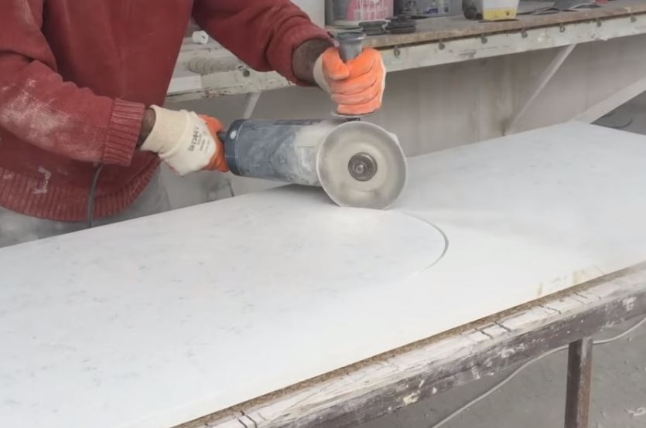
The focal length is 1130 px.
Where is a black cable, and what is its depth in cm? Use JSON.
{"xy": [92, 195], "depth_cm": 190.9}
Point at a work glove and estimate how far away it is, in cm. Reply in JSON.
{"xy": [186, 141], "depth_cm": 175.3}
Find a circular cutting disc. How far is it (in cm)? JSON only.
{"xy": [361, 166], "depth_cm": 177.1}
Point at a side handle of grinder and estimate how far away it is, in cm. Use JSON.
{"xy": [349, 54], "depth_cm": 182.8}
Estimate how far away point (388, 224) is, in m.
1.70
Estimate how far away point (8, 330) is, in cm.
143.6
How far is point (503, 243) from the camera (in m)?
1.60
